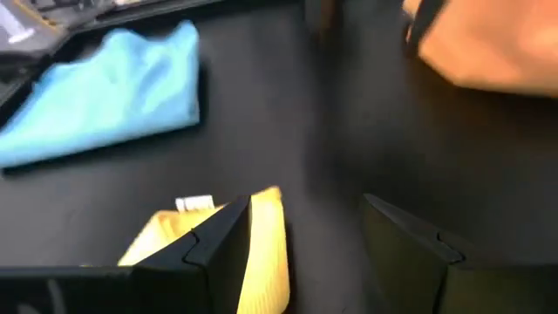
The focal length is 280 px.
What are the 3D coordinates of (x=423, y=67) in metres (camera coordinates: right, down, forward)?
(0.114, -0.074, 0.225)

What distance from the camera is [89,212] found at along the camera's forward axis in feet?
0.678

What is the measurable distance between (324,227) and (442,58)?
0.154 m

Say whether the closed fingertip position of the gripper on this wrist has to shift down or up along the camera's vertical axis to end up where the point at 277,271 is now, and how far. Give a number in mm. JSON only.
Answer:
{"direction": "down", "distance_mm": 34}

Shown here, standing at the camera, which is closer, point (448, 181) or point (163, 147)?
point (448, 181)

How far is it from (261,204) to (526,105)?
0.593 feet

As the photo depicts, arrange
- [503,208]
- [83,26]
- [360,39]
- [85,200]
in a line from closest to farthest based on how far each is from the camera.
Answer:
[503,208]
[85,200]
[360,39]
[83,26]

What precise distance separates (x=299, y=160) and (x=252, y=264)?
0.268 feet

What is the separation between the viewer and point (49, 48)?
389 mm

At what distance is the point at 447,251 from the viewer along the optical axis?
6.3cm

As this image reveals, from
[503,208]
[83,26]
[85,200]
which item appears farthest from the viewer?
[83,26]

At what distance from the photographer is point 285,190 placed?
0.594 feet

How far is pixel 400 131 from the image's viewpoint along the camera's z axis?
190 millimetres

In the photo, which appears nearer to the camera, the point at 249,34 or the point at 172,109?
the point at 172,109

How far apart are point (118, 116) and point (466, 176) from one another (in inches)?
10.53

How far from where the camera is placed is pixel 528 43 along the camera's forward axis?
0.525ft

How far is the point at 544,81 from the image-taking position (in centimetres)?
16.6

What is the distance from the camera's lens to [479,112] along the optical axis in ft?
0.610

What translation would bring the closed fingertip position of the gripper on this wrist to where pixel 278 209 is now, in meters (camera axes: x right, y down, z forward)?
(-0.012, 0.008, 0.042)

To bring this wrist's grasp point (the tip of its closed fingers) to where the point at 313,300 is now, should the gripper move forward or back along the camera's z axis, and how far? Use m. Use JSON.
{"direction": "forward", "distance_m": 0.028}

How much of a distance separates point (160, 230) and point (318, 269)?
0.086m

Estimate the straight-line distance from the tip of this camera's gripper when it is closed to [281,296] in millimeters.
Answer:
51

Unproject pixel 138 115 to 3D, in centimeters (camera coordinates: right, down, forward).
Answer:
(-12.3, -3.8, 24.2)

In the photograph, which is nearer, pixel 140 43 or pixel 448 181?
pixel 448 181

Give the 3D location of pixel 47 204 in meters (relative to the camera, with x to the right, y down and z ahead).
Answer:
(-0.186, 0.036, 0.222)

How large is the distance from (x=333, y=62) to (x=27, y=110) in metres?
0.311

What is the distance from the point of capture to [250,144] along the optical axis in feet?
0.702
